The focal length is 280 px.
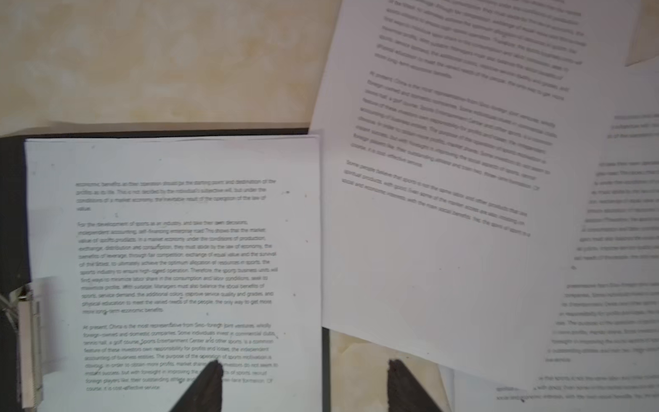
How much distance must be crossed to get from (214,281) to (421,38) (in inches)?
8.84

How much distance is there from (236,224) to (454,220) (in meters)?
0.16

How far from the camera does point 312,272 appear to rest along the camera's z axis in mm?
207

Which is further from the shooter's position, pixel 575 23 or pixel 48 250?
pixel 575 23

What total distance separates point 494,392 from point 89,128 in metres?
0.35

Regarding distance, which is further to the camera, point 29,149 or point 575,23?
point 575,23

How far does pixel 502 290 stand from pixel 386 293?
84 mm

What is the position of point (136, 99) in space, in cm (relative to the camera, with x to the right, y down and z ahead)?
(-14.3, -7.4, 19.9)

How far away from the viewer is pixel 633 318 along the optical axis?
0.739 ft

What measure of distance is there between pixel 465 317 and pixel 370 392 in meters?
0.09

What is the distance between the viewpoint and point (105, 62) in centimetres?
19.8

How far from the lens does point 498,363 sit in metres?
0.22

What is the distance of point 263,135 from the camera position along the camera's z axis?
20.6 centimetres

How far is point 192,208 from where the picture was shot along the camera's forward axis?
0.20 metres

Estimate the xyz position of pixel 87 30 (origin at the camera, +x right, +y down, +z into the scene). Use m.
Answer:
(-0.181, -0.123, 0.197)

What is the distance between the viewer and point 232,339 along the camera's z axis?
0.662 ft

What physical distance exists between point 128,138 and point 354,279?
0.19 metres

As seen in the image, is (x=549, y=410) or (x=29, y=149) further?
(x=549, y=410)

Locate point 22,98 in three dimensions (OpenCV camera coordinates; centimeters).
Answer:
(-23.1, -7.6, 19.3)

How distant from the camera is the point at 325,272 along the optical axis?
208 mm

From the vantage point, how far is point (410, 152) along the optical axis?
0.21 metres
